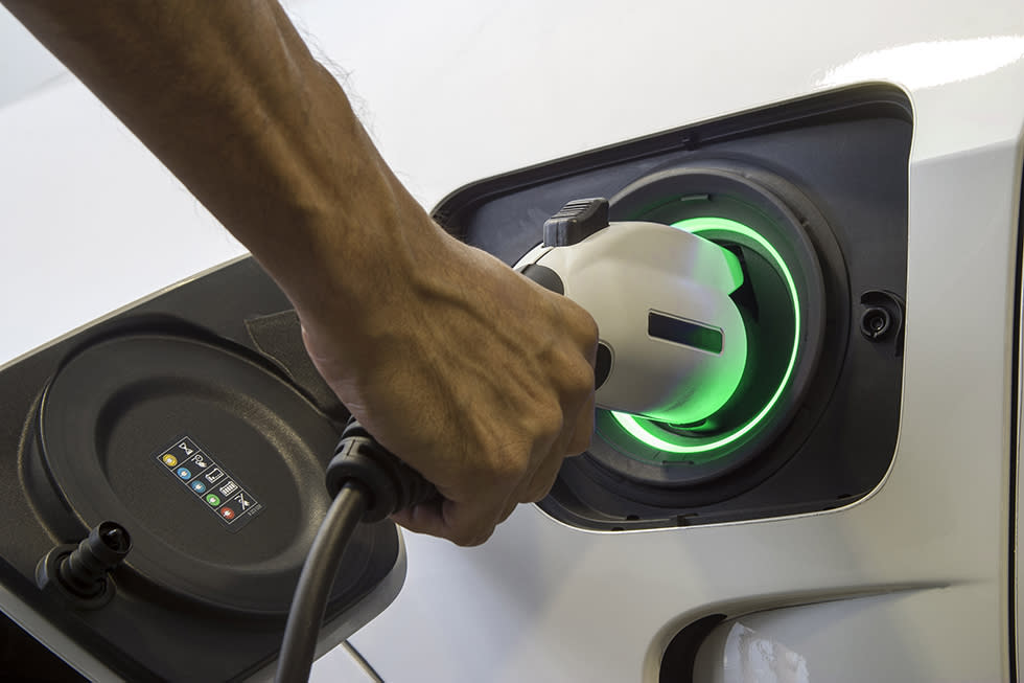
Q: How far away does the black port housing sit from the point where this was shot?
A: 55.4 centimetres.
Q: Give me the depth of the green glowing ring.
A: 63.8 centimetres.
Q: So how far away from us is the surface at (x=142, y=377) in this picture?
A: 59.0 centimetres.
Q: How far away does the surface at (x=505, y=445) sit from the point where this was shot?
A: 46.9 centimetres.
